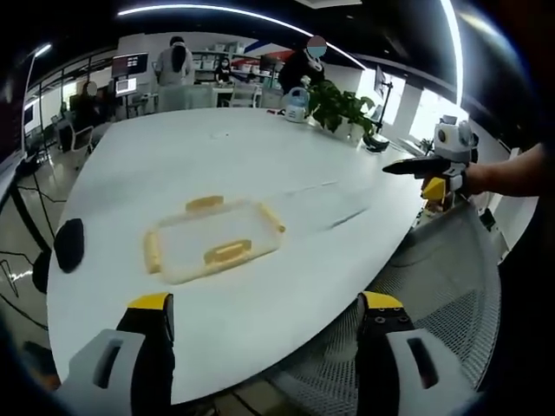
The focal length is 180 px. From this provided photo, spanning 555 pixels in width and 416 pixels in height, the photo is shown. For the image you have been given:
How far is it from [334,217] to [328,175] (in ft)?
0.590

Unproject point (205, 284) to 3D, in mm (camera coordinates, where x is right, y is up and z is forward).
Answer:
(-79, -86, 192)

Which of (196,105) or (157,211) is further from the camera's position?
(196,105)

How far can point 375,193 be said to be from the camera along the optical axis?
18.20 inches

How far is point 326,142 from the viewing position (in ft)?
2.478

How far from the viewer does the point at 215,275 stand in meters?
0.204

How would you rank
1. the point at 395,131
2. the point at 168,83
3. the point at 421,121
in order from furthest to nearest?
the point at 395,131 → the point at 421,121 → the point at 168,83

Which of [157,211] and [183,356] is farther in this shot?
[157,211]

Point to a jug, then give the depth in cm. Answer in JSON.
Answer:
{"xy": [297, 104], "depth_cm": 92.6}

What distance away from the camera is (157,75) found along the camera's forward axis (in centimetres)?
178.6

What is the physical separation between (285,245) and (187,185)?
219 mm

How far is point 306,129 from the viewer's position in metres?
0.874

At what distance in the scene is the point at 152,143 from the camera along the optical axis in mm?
469

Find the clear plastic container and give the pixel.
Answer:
[212, 241]

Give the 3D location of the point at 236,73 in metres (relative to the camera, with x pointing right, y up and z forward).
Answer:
(-0.929, 3.367, 3.533)

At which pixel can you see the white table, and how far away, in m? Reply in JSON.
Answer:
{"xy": [260, 147], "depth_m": 0.544}

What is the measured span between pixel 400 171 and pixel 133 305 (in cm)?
41.8

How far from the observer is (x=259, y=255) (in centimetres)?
24.1

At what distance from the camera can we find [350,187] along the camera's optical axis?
45.2 cm

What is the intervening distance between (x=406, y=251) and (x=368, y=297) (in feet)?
1.045

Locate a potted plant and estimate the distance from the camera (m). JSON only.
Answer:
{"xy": [342, 108], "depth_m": 0.761}

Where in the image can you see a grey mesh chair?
(442, 277)
